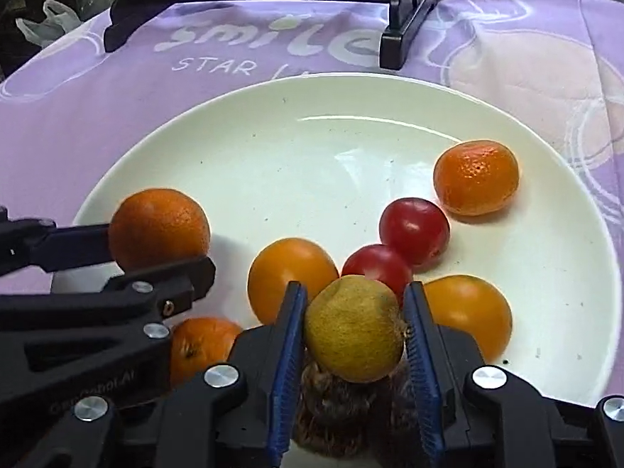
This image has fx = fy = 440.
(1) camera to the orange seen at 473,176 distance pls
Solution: 19.8 cm.
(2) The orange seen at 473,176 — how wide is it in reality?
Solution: 4.2 cm.
